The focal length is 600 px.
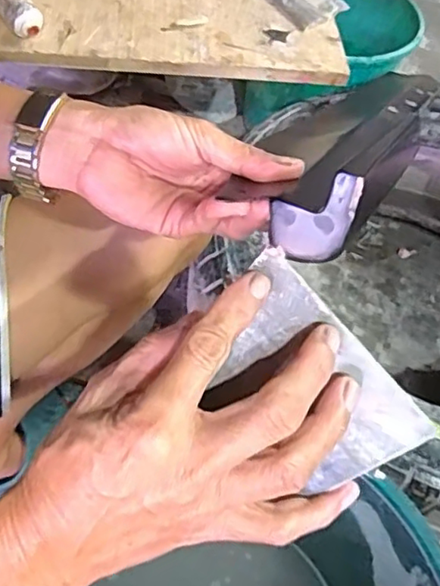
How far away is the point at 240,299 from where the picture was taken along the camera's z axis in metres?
0.28

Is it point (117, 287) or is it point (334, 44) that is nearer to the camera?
point (117, 287)

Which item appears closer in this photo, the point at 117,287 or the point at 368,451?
the point at 368,451

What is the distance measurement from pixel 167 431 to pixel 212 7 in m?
0.61

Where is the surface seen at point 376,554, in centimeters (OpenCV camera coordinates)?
(12.2, 20.5, 54.7)

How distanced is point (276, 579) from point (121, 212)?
1.518ft

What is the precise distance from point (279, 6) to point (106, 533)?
0.65 m

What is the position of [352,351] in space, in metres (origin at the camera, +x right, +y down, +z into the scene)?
(0.059, 0.024, 0.290)

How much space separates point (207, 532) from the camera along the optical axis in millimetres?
281

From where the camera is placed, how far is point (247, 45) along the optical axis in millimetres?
671

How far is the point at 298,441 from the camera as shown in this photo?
268 mm

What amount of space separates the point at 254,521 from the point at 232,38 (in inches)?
21.82

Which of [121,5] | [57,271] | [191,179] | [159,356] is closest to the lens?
[159,356]

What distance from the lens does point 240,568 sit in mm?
649

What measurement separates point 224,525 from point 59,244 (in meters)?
0.30

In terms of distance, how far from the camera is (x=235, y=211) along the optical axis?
0.985 feet

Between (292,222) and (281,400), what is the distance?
0.08m

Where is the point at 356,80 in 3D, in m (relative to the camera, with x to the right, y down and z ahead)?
(0.212, -0.336, 0.932)

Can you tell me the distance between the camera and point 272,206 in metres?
0.29

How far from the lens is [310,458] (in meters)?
0.27

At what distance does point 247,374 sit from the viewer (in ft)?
0.98

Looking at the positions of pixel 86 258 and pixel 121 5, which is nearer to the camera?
pixel 86 258

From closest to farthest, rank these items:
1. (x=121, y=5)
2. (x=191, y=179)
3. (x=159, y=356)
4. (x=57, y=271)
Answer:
(x=159, y=356), (x=191, y=179), (x=57, y=271), (x=121, y=5)
